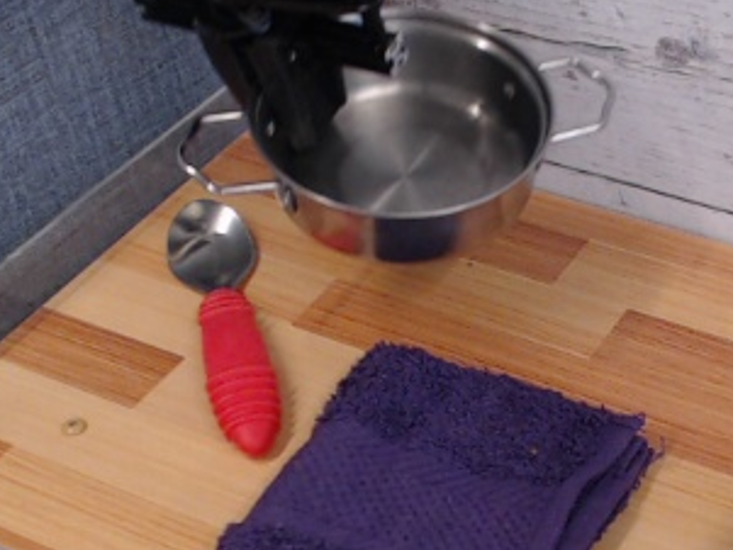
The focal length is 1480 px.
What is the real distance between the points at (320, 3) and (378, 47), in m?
0.02
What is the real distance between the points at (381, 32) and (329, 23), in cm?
2.2
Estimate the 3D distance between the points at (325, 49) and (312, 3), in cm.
2.3
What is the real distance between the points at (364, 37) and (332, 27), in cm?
1.3
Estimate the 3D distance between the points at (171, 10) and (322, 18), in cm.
5.9
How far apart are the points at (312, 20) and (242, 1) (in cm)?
2.4
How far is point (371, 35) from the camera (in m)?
0.46
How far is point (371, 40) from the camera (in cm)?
45.9
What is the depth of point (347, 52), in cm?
46.6
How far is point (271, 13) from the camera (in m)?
0.48
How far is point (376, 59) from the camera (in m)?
0.46
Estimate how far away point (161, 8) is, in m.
0.49
